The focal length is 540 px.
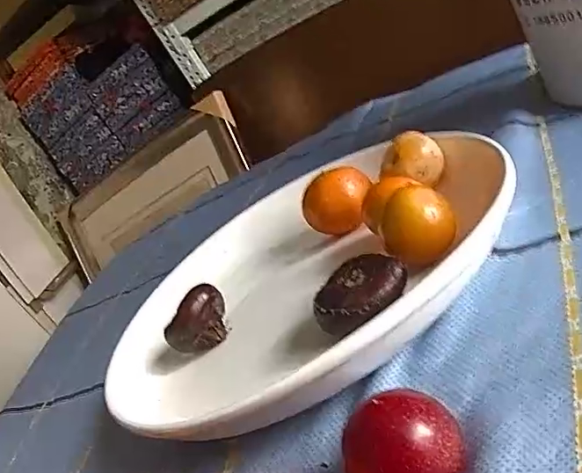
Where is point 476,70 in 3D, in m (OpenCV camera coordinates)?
(0.192, -0.194, 0.563)

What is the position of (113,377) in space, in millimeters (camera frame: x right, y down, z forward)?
(-105, 75, 296)

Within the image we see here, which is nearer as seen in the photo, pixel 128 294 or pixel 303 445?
pixel 303 445

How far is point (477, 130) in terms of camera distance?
411 millimetres

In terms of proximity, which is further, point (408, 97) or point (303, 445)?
point (408, 97)

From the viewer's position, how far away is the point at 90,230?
5.032 ft

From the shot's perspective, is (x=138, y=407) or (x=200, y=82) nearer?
(x=138, y=407)

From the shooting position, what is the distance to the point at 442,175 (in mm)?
321

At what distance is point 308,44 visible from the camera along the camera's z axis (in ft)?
3.941

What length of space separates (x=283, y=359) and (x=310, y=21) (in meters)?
1.073

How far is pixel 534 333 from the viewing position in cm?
19.0

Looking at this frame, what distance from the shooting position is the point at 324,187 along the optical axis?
1.108ft

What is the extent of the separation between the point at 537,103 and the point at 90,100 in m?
1.400

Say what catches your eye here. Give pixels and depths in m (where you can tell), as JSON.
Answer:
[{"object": "white plate", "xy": [187, 411]}, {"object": "red fruit", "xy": [404, 447], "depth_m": 0.143}]

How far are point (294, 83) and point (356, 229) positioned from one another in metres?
0.968

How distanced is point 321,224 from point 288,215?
70mm

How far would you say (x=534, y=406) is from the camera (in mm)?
160

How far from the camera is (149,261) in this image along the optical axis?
64.4 cm
